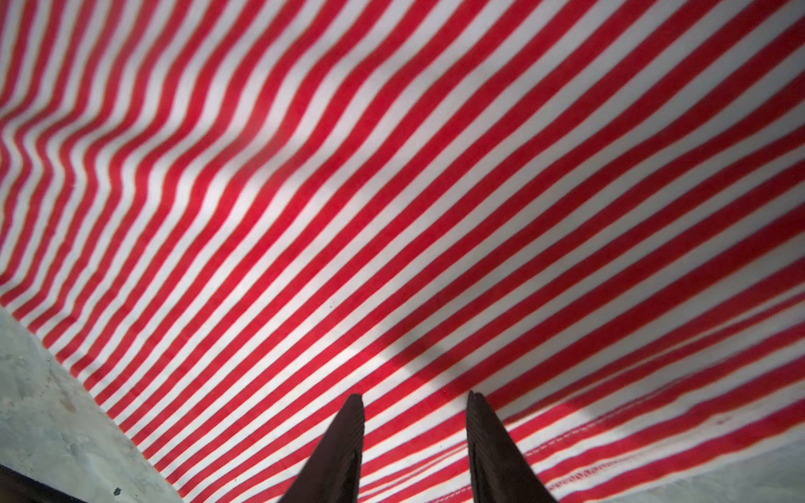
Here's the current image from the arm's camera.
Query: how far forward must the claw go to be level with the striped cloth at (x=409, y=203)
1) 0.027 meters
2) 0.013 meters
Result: 1
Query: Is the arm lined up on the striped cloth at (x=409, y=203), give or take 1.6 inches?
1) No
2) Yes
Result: 1
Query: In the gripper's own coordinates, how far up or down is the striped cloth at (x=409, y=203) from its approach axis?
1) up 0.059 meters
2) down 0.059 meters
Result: 1
